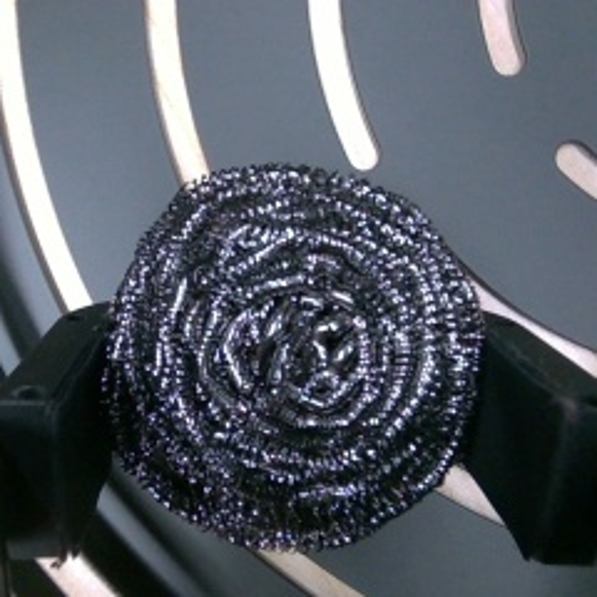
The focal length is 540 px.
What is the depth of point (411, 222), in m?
0.067
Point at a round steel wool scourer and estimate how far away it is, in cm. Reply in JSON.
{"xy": [297, 334], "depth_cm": 6.2}
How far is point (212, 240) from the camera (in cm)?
6.7
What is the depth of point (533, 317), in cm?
13.0
